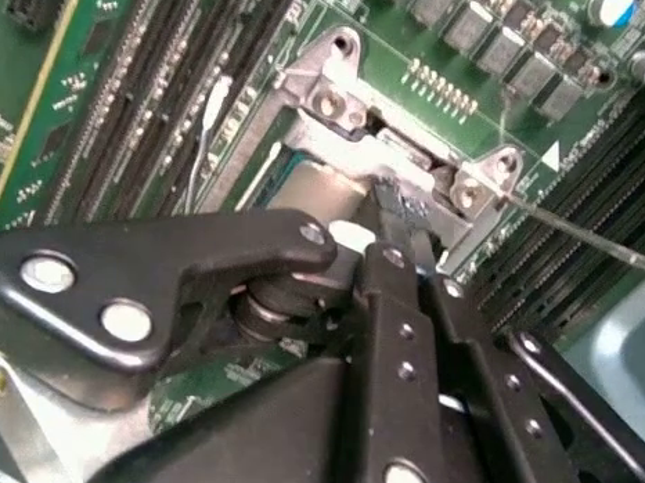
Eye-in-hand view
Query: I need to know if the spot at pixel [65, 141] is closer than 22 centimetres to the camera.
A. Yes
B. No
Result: A.
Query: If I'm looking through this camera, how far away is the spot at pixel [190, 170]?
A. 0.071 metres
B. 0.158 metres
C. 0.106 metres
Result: B.
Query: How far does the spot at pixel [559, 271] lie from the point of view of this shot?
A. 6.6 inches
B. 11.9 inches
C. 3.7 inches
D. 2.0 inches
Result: A.
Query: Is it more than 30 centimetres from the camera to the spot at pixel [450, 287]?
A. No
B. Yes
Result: A.
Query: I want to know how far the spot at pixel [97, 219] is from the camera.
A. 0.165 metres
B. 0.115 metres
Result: A.
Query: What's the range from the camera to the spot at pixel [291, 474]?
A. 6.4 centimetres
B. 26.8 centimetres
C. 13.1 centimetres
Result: A.
